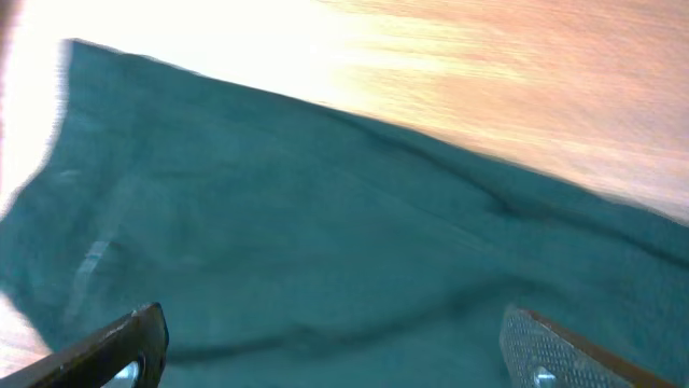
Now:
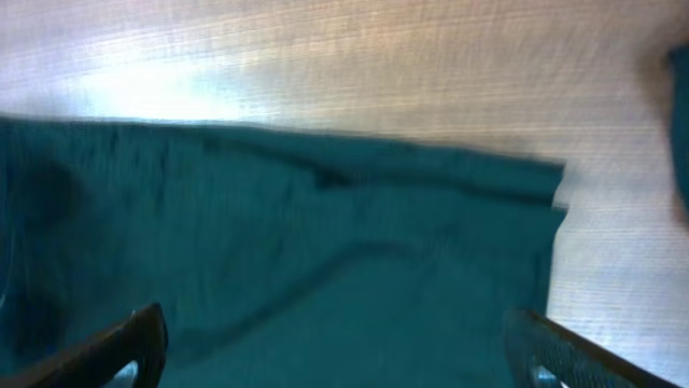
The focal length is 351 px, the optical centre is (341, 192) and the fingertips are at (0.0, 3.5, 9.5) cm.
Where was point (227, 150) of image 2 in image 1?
[399, 151]
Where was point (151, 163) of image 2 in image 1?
[304, 143]
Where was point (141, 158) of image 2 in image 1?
[294, 136]
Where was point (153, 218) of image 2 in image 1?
[291, 199]
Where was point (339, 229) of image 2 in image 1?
[495, 257]
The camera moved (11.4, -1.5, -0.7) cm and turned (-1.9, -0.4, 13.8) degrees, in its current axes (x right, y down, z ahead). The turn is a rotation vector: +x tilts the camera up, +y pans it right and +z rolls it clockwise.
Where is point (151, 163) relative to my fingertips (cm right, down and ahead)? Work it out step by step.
Match in image 1: (304, 143)
Lens distortion: small
Corrected for the turn = (304, 143) rotated by (1.9, 0.4, -13.8) degrees = (294, 141)
Disparity in x = 294 - 151 = 143 px
Pixels from centre = 294 - 341 = -47 px
Depth = (focal length · move right - pixels from centre · move ahead) / disparity = (351 · 11.4 - (-47) · (-0.7)) / 143 = (4001.4 - 32.9) / 143 = 3968.5 / 143 = 27.8 cm
Right of the camera ≈ -15.2 cm
Down from the camera ≈ -2.4 cm
From the fingertips = (right, down, depth) - fingertips = (-15.2, -2.4, 27.8) - (0.0, 3.5, 9.5) = (-15.2, -5.9, 18.3) cm
Would the fingertips close on that exact spot? no
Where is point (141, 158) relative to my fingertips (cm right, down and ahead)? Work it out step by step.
Match in image 1: (294, 136)
Lens distortion: small
Corrected for the turn = (294, 136) rotated by (1.9, 0.4, -13.8) degrees = (283, 137)
Disparity in x = 283 - 141 = 142 px
Pixels from centre = 283 - 341 = -58 px
Depth = (focal length · move right - pixels from centre · move ahead) / disparity = (351 · 11.4 - (-58) · (-0.7)) / 142 = (4001.4 - 40.6) / 142 = 3960.8 / 142 = 27.9 cm
Right of the camera = (x - centre x) · depth / focal length = (141 - 341) · 27.9 / 351 = -15.9 cm
Down from the camera = (y - centre y) · depth / focal length = (158 - 192) · 27.9 / 351 = -2.7 cm
From the fingertips = (right, down, depth) - fingertips = (-15.9, -2.7, 27.9) - (0.0, 3.5, 9.5) = (-15.9, -6.2, 18.4) cm
Would the fingertips close on that exact spot? no
